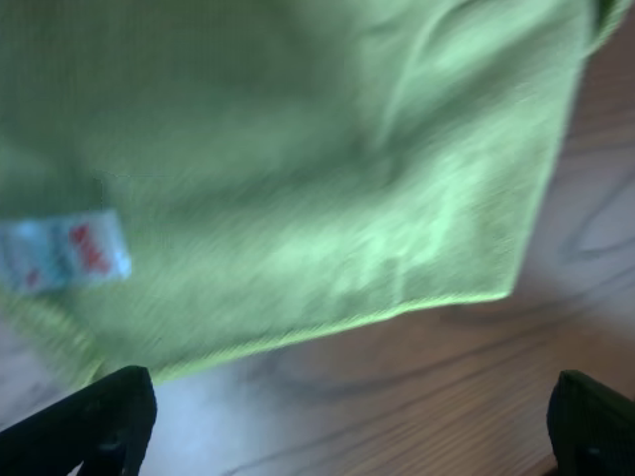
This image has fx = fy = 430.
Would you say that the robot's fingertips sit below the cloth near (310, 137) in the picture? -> yes
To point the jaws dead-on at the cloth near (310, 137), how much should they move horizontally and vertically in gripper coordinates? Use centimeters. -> 1.4cm left, 3.3cm up
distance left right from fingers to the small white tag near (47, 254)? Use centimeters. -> 9.4cm left
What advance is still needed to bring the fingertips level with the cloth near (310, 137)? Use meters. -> 0.098m
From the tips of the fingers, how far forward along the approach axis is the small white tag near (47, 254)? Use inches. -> 1.9in
